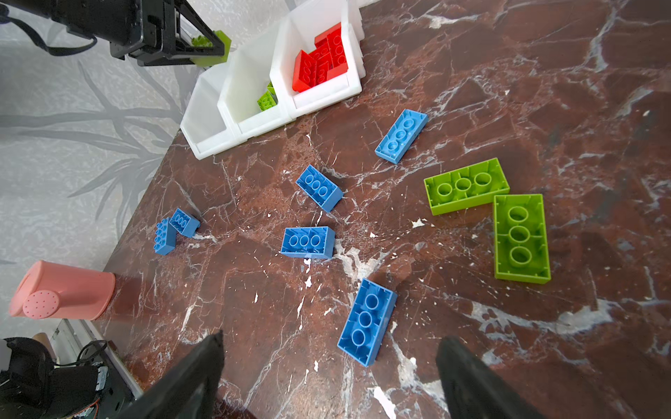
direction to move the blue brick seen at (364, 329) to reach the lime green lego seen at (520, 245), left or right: right
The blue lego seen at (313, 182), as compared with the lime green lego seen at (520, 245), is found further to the left in the image.
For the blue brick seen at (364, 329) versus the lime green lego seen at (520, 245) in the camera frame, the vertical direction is down.
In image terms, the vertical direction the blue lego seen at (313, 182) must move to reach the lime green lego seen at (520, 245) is down.
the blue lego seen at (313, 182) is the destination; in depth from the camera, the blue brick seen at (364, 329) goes farther
